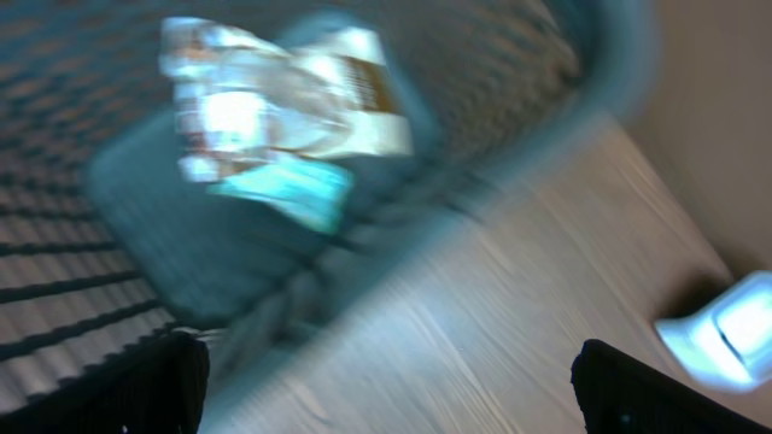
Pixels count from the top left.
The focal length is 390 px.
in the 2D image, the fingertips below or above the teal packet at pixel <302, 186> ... below
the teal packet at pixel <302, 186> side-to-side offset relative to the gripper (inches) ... 3.5 left
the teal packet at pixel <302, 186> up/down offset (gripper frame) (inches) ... 3.0 down
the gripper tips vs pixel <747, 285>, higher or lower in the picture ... lower
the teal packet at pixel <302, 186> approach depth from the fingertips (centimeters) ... 30.6
